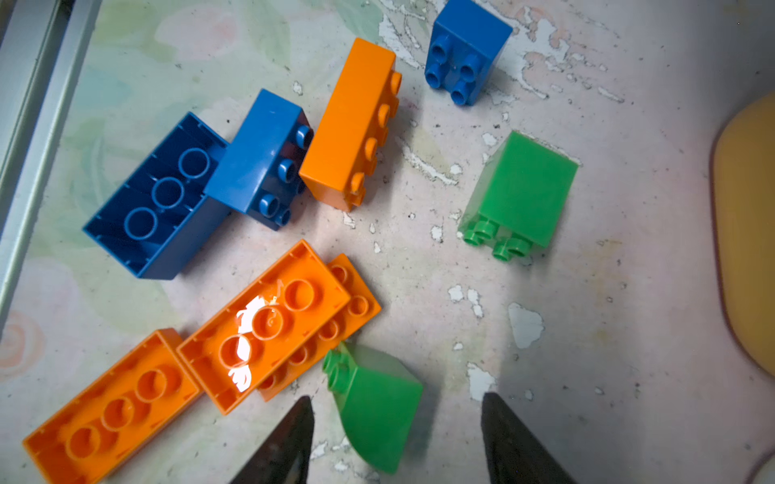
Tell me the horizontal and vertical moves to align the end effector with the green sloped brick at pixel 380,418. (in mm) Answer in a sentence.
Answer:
Move 4 mm left and 7 mm down to align with the green sloped brick at pixel 380,418.
